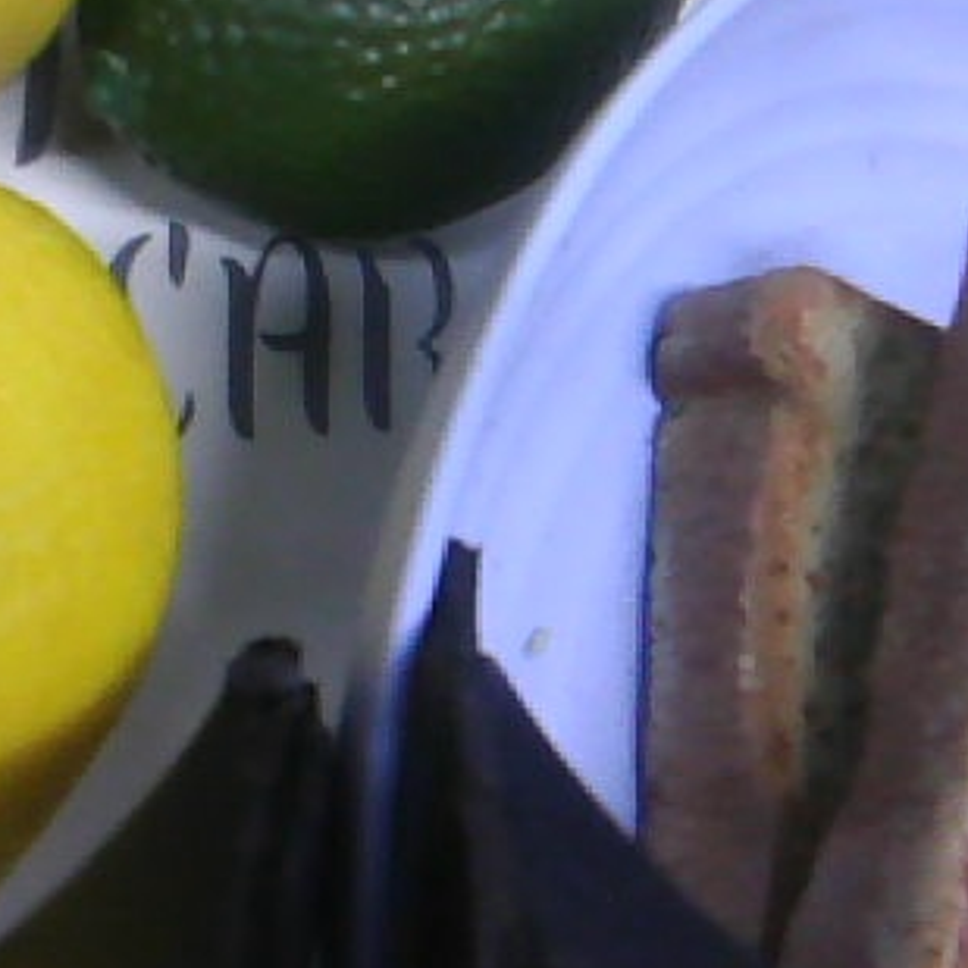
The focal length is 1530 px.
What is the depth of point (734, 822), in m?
0.162
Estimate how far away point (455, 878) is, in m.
0.091
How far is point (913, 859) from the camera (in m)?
0.139
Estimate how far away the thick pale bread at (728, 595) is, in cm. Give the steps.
Actual span ≈ 2.5 cm
Edge pixels: (649, 579), (873, 625)
Apparent span = √((873 - 649)² + (625 - 579)²) = 229 px
Depth = focal length × actual span / apparent span = 1530 × 2.5 / 229 = 16.7 cm
